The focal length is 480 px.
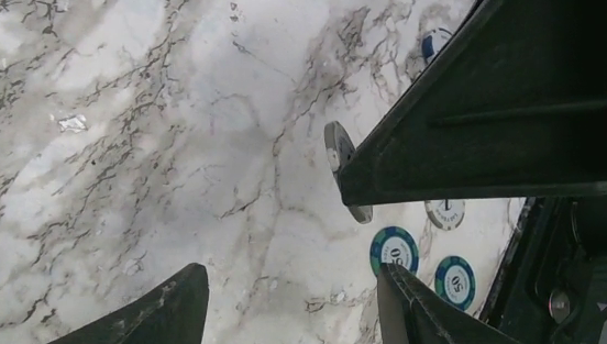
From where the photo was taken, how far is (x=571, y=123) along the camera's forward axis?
139 millimetres

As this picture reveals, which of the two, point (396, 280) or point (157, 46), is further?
point (157, 46)

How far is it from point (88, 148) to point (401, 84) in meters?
0.21

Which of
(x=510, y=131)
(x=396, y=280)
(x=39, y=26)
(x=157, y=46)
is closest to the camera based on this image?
(x=396, y=280)

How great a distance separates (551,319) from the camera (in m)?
0.38

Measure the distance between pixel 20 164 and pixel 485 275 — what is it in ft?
1.00

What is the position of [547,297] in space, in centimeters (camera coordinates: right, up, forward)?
(20.0, -10.2, 37.5)

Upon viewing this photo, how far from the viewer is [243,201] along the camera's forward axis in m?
0.25

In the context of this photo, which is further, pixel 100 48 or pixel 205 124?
pixel 205 124

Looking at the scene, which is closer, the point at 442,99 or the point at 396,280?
the point at 396,280

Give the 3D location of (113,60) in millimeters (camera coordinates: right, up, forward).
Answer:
(-89, 52, 232)

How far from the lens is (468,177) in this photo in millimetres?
150

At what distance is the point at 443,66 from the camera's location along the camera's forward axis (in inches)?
5.63

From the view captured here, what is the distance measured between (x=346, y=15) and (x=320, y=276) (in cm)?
17.2

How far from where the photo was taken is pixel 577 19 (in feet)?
0.44

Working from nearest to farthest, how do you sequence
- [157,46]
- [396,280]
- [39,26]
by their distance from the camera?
[396,280] → [39,26] → [157,46]

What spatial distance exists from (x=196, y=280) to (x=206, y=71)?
15.4cm

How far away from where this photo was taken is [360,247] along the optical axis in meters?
0.29

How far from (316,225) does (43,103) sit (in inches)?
5.85

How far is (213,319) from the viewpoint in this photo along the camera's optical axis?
23.1cm

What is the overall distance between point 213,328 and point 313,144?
0.393 feet

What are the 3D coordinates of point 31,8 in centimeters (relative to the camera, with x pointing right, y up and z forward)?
(-11.9, 7.1, 21.8)

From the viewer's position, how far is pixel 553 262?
386 millimetres
